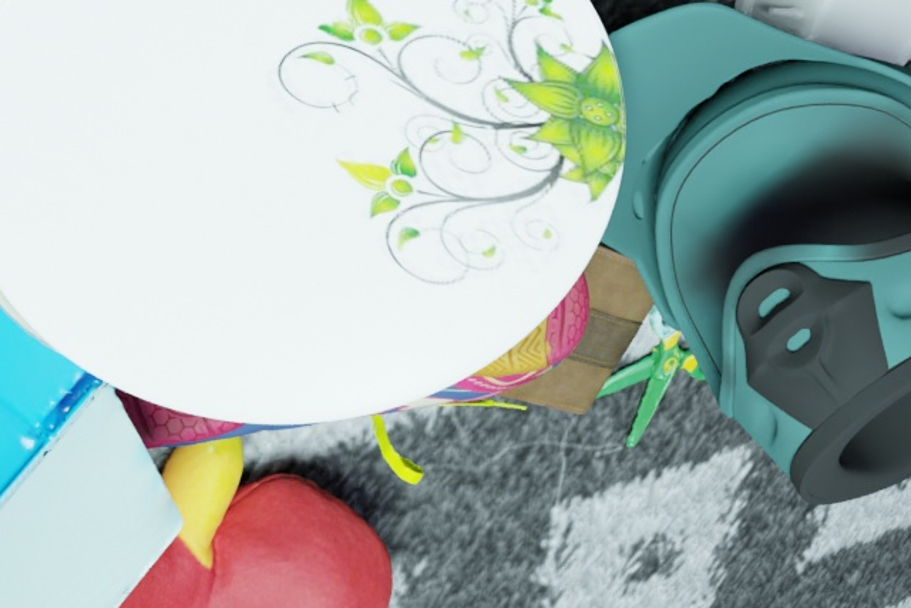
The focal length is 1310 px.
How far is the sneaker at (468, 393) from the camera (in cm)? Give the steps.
Edge pixels: (140, 438), (588, 324)
Physical size parallel to the image plane: about 20.7 cm
Apparent size = sqrt((588 - 140)^2 + (438 - 324)^2) = 462 px
Depth = focal length * physical size / apparent size = 1310 * 20.7 / 462 = 58.7 cm
